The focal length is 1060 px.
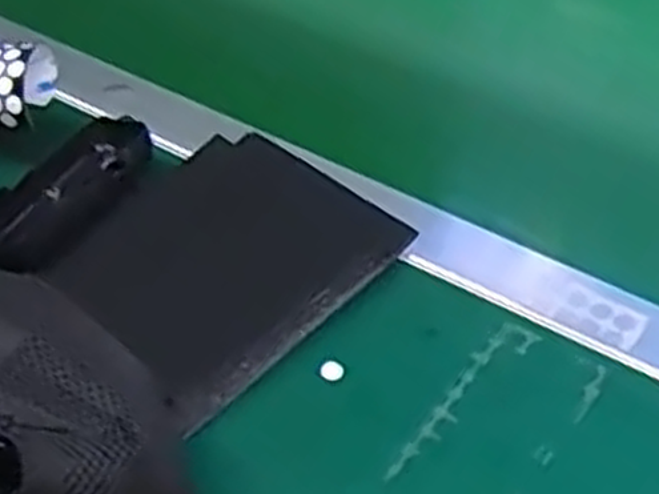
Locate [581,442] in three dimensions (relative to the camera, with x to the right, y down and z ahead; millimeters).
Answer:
(113, 89, 473)

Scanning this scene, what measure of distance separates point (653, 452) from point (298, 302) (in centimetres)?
17.9

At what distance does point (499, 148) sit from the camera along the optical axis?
6.126 ft

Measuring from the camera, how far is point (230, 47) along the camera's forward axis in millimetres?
1948

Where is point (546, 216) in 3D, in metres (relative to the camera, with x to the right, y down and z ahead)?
(0.383, -0.050, 1.904)

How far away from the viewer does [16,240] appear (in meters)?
0.55

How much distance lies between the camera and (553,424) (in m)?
0.48

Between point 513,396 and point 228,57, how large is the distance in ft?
5.08

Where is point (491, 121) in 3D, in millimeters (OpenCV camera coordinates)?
(276, -208, 1852)

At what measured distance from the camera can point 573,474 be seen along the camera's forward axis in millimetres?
463

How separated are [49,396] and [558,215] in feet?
5.15

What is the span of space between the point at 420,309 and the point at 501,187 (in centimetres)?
140.2

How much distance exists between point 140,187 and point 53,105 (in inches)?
2.70

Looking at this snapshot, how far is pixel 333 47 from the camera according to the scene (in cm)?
189.1

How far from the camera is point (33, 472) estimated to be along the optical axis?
0.35 metres

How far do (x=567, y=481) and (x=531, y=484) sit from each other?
0.052ft

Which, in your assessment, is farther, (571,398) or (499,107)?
(499,107)

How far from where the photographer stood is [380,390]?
1.615 feet

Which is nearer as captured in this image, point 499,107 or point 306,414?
point 306,414

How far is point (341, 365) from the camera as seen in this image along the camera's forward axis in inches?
19.85
